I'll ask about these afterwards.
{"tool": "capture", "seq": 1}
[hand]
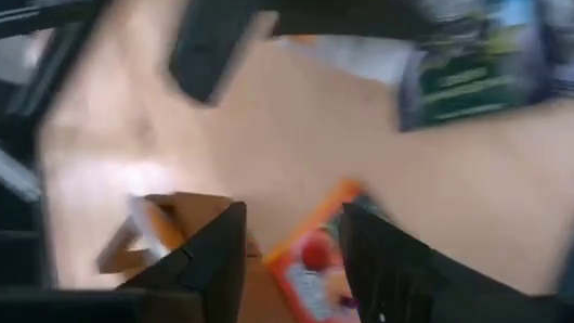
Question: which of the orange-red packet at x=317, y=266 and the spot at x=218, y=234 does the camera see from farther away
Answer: orange-red packet at x=317, y=266

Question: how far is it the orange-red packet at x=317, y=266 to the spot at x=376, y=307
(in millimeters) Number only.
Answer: 112

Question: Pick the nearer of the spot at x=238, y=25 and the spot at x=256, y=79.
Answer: spot at x=238, y=25

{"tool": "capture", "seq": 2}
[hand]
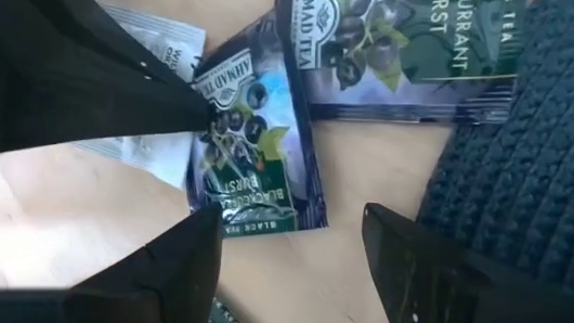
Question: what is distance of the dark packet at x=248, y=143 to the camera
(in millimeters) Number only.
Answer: 125

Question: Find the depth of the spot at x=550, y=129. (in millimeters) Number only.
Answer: 92

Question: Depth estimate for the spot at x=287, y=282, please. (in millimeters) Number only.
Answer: 124

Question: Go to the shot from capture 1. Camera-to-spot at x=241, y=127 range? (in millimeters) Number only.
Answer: 246

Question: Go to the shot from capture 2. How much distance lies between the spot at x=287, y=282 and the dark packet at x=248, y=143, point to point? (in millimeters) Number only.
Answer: 51

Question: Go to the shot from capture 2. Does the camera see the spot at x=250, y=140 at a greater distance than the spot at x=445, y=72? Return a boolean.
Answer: true

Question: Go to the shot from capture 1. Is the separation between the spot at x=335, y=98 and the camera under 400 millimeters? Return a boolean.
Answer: true

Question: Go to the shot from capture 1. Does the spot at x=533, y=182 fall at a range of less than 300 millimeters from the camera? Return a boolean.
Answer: true

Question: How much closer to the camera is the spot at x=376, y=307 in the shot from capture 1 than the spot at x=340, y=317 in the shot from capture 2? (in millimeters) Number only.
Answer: 34

